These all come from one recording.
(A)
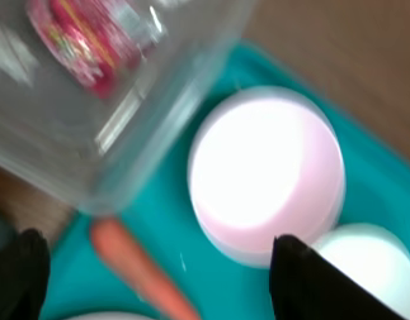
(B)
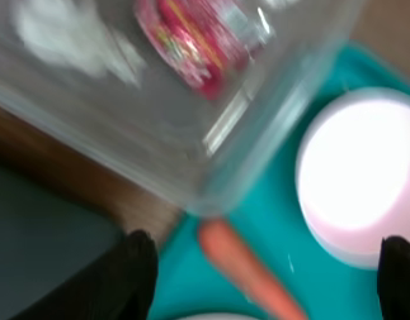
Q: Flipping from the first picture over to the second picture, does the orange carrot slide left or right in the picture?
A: right
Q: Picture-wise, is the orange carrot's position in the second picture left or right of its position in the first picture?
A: right
